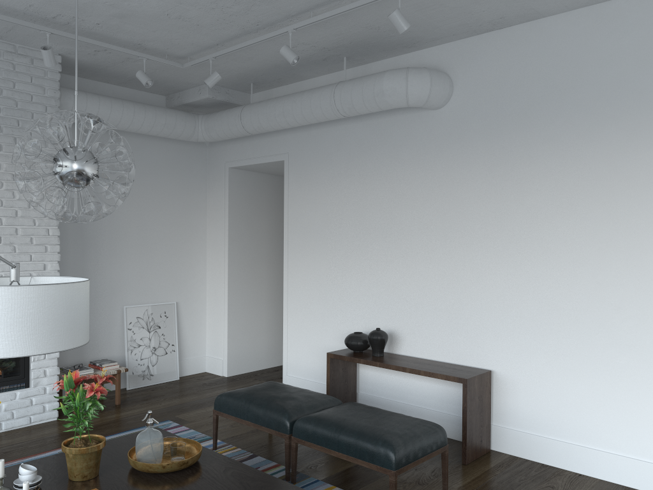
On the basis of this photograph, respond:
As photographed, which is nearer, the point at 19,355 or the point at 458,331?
the point at 19,355

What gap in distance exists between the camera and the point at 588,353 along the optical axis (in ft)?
12.8

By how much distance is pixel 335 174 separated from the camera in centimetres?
545

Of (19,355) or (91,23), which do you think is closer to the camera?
(19,355)

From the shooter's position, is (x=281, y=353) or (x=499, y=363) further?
(x=281, y=353)

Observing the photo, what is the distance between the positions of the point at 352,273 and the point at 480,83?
2.01 m

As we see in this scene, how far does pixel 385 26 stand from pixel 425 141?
997 mm

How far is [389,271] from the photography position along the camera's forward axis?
5018 millimetres

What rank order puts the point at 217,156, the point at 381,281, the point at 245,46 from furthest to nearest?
the point at 217,156, the point at 381,281, the point at 245,46

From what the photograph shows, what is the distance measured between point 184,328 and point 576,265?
4425mm

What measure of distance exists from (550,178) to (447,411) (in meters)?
2.02

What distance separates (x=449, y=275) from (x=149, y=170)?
3.57 metres

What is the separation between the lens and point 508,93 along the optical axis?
14.0 ft

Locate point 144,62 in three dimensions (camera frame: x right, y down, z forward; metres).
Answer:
(-1.55, -1.55, 4.81)

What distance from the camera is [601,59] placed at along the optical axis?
3.83 metres

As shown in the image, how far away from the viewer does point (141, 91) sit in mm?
6199

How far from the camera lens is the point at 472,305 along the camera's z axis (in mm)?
4476

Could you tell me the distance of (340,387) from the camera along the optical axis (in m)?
5.05

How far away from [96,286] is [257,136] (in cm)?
232

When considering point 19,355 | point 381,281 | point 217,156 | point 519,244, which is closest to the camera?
point 19,355

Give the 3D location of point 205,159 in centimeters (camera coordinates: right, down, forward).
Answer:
(-146, -103, 683)

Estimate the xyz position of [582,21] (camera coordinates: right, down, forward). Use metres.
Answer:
(1.77, -1.55, 3.91)

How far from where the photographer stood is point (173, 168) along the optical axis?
6.50 m
